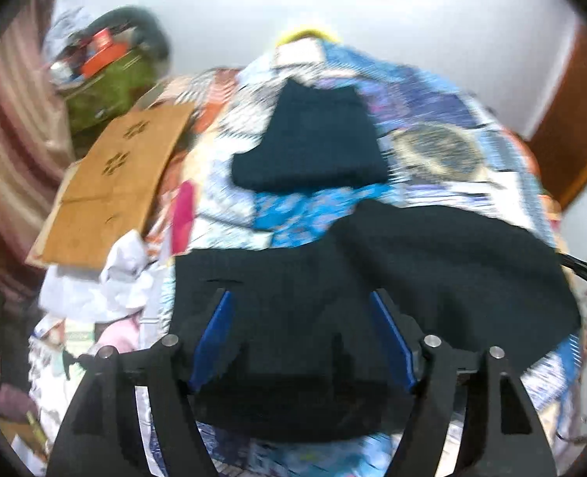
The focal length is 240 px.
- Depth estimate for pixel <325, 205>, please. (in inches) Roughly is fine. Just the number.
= 14
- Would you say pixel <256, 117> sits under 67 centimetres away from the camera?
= Yes
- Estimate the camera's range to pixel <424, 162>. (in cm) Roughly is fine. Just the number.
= 33
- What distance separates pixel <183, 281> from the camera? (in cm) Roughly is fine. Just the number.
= 24
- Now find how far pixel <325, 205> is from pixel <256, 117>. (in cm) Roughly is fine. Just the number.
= 27
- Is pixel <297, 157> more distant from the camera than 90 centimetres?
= No
